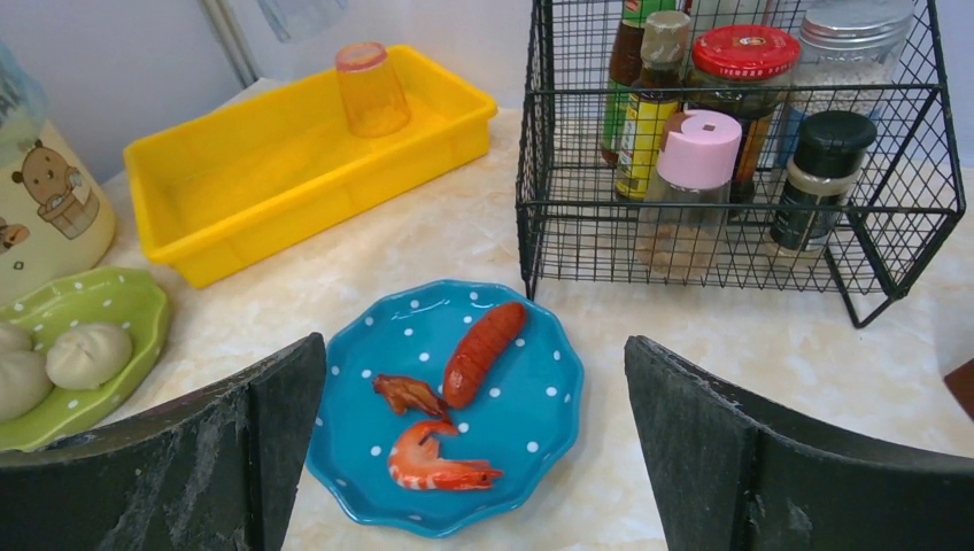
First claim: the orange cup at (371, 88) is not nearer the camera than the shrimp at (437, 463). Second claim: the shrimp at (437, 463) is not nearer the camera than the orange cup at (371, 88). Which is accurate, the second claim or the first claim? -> the first claim
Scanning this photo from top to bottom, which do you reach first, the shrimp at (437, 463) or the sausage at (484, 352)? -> the sausage
